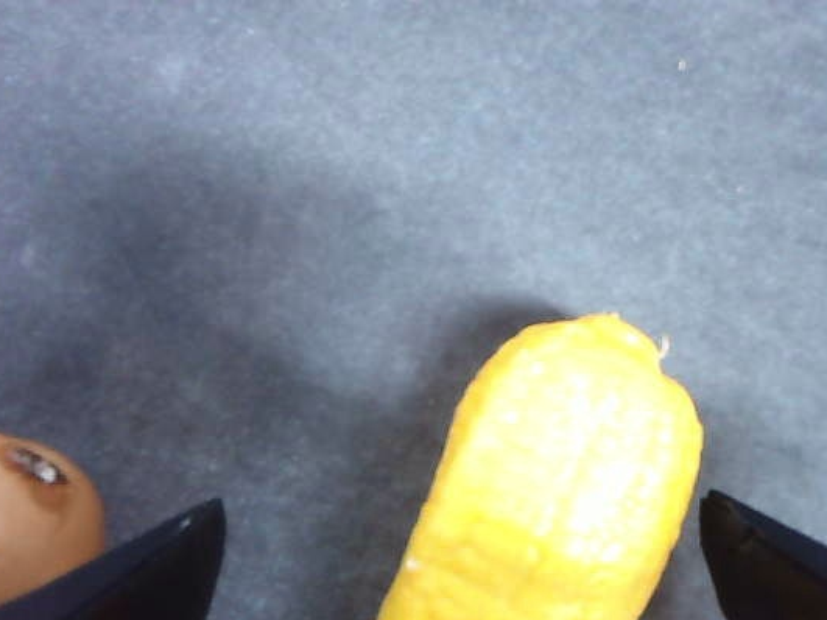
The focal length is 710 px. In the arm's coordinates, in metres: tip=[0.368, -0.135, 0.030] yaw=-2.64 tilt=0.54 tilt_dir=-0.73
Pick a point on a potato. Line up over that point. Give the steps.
Potato: at (17, 522)
Going straight down, the gripper lands at: (464, 518)
Gap right in the picture: about -0.071 m
Gap up in the picture: about 0.001 m
Picture right, in the arm's axes = (cos(yaw), sin(yaw)) = (cos(-2.64), sin(-2.64)) = (-0.877, -0.481)
Picture up, in the arm's axes = (-sin(yaw), cos(yaw)) = (0.481, -0.877)
Move = gap right * picture right + gap up * picture up = -0.071 * (-0.877, -0.481) + 0.001 * (0.481, -0.877) = (0.063, 0.033) m
Target = tip + move = (0.368, -0.135) + (0.063, 0.033) = (0.431, -0.102) m
Length of the move = sqrt(0.063^2 + 0.033^2) = 0.071 m
Lined up before moving (within 0.02 m)? 0.071 >= 0.02, so no
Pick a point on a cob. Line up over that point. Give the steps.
Cob: at (539, 531)
Going straight down, the gripper lands at: (464, 518)
Gap right in the picture: about 0.016 m
Gap up in the picture: about -0.001 m
Picture right, in the arm's axes = (cos(yaw), sin(yaw)) = (cos(-2.64), sin(-2.64)) = (-0.877, -0.481)
Picture up, in the arm's axes = (-sin(yaw), cos(yaw)) = (0.481, -0.877)
Move = gap right * picture right + gap up * picture up = 0.016 * (-0.877, -0.481) + (-0.001) * (0.481, -0.877) = (-0.015, -0.007) m
Target = tip + move = (0.368, -0.135) + (-0.015, -0.007) = (0.353, -0.142) m
Length of the move = sqrt((-0.015)^2 + (-0.007)^2) = 0.017 m
Lined up before moving (within 0.02 m)? 0.017 < 0.02, so yes
